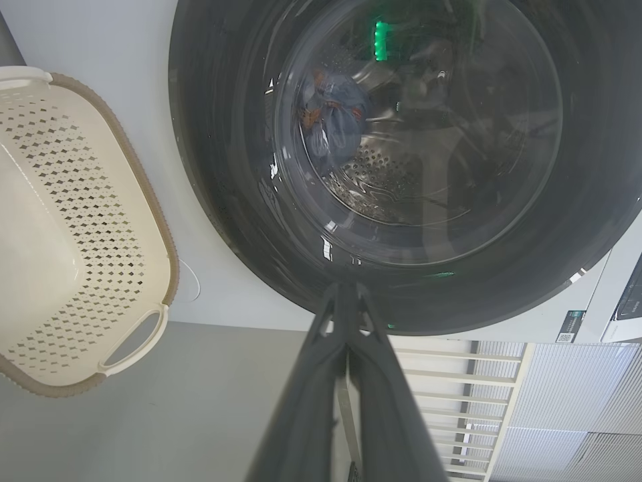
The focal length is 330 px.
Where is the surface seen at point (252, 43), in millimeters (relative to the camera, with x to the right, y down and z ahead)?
(-60, -173, 285)

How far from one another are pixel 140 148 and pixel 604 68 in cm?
47.2

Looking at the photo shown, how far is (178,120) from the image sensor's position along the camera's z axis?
0.332 meters

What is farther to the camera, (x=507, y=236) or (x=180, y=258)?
(x=180, y=258)

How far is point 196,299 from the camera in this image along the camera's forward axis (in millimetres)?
538

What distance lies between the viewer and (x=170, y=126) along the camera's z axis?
1.227 feet

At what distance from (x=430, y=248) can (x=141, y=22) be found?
385mm

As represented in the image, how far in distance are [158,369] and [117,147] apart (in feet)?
1.274

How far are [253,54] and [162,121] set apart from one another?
144mm

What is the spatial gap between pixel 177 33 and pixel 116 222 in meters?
0.256

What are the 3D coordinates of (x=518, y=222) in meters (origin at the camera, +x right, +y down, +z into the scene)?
(0.213, -0.019, 0.329)

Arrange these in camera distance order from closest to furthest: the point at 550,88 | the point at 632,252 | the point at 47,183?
the point at 550,88, the point at 632,252, the point at 47,183

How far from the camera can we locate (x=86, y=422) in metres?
0.459

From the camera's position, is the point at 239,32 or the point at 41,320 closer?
the point at 239,32

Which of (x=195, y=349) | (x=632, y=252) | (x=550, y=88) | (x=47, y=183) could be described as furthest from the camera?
(x=195, y=349)

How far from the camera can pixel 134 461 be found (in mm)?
530

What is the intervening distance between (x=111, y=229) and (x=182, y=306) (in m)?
0.172

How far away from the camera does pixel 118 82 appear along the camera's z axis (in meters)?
0.360

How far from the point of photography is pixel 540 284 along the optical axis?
1.098 feet

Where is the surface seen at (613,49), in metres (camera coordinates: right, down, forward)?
(0.224, -0.148, 0.215)

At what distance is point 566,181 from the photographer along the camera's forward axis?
288 millimetres

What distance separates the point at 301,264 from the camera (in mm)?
395

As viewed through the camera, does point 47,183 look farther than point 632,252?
Yes
